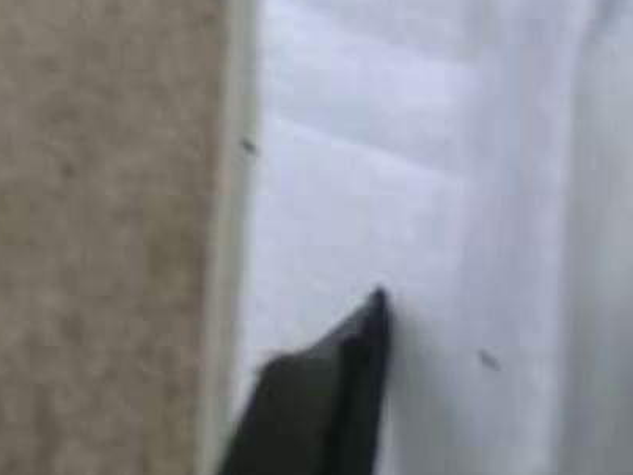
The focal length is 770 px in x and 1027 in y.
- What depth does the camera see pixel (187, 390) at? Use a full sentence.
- The camera is separated from pixel (187, 390) by 13.8 cm.
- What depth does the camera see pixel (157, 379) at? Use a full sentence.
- The camera is separated from pixel (157, 379) by 14.0 cm.
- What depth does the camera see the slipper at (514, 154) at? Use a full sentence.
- The camera is separated from the slipper at (514, 154) by 13.2 cm.
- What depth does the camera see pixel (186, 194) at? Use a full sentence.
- The camera is separated from pixel (186, 194) by 14.9 cm.
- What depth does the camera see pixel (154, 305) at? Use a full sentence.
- The camera is separated from pixel (154, 305) by 14.4 cm.
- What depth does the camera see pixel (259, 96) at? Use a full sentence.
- The camera is separated from pixel (259, 96) by 15.2 cm.
